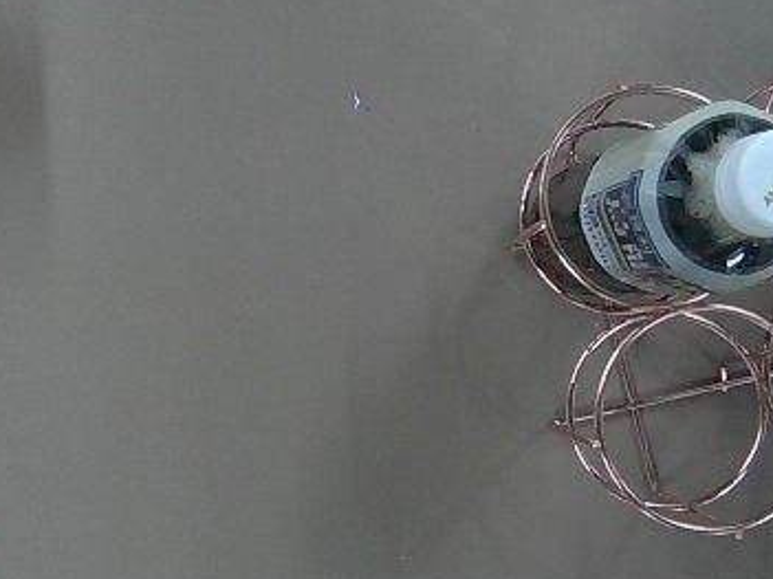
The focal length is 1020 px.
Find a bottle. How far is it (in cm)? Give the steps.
Pixel: (703, 203)
Edges: (670, 121), (743, 286)
Size in the image = √((743 - 670)² + (286 - 121)²) = 180 px
Real size ≈ 5.7 cm
Depth = focal length × real size / size in the image = 1020 × 5.7 / 180 = 32.3 cm
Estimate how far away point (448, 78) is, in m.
0.506
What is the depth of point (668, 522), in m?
0.460
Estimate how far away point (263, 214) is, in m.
0.502
